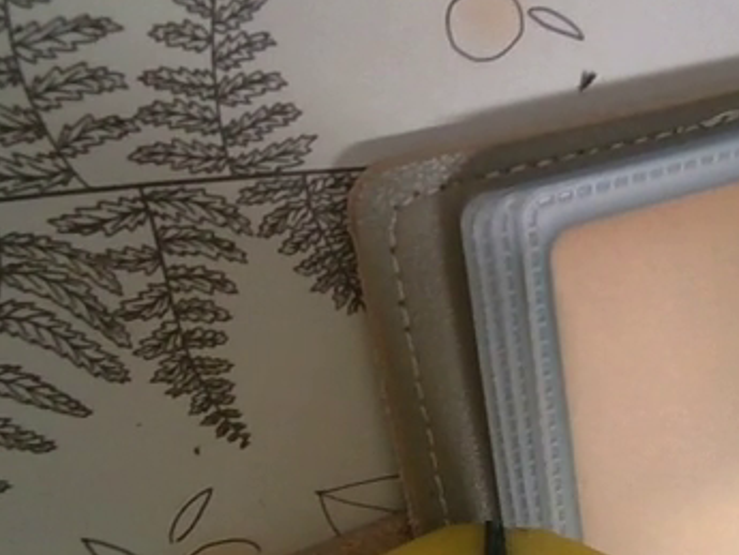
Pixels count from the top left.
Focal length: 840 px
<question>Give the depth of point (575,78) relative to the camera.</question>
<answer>8.9 cm.</answer>
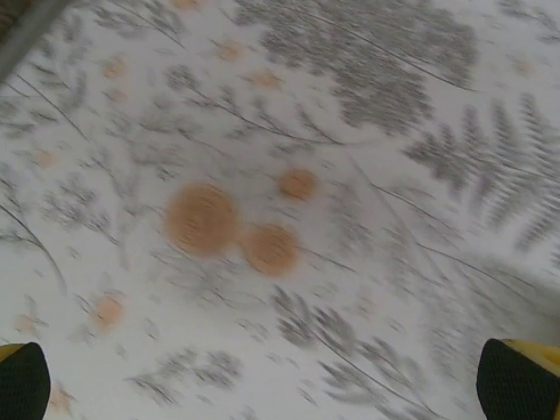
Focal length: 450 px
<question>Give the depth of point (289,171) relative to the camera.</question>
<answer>24.8 cm.</answer>
